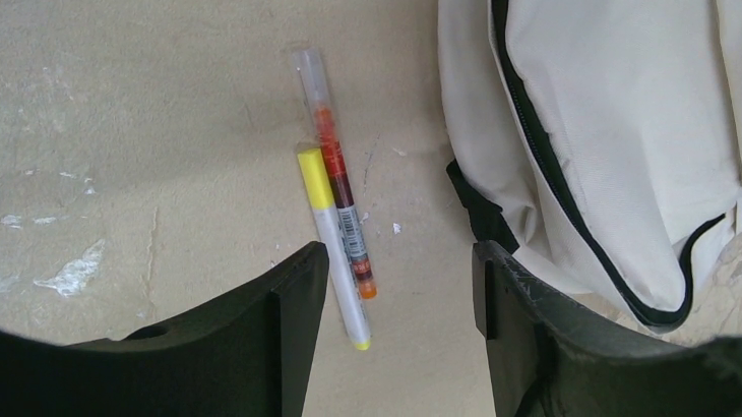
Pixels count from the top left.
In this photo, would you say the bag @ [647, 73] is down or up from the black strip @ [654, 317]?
up
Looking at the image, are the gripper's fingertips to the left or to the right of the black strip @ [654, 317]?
left
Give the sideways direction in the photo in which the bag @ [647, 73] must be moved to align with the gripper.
left
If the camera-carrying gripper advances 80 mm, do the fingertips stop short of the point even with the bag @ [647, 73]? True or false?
True.
